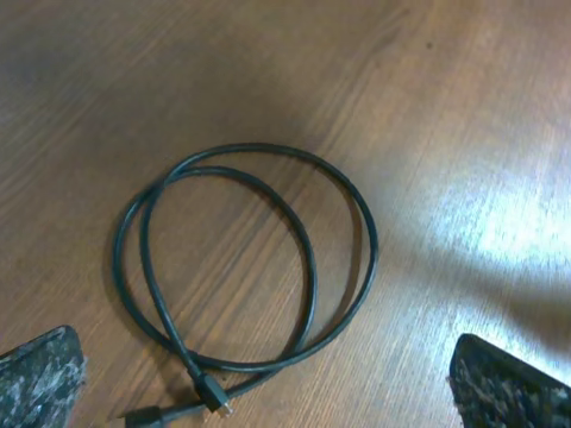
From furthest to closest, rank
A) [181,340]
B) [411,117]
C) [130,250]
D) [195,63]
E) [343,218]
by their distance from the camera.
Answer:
1. [411,117]
2. [195,63]
3. [343,218]
4. [130,250]
5. [181,340]

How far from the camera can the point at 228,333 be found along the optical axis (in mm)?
246

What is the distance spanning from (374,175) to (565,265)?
175 mm

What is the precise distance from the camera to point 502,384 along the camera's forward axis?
3.07 inches

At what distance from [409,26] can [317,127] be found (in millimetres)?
180

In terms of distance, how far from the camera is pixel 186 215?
273mm

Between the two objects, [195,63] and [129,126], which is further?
[195,63]

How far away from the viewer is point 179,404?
22.4 centimetres

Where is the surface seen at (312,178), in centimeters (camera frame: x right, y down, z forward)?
(2.1, -2.8, 30.6)

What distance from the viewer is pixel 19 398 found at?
6.9cm

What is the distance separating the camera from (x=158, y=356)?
23.2cm

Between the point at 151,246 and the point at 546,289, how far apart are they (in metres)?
0.304

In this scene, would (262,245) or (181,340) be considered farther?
(262,245)

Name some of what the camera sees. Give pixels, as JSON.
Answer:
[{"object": "single coiled cable", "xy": [311, 279]}]

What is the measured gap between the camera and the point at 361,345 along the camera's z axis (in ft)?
0.855

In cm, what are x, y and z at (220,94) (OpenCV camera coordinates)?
(-5.4, -10.0, 32.2)

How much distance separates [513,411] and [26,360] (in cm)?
9.4

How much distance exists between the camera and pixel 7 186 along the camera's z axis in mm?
255
